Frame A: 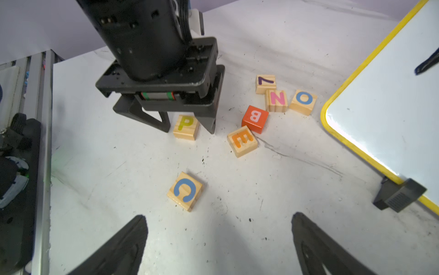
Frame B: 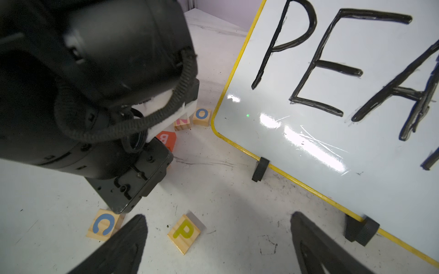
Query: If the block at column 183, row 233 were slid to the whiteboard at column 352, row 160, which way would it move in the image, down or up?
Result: up
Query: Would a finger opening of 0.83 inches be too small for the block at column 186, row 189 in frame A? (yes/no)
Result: yes
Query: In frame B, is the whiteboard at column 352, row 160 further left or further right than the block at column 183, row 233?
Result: right
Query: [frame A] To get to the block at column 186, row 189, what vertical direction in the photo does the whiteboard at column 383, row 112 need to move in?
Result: down
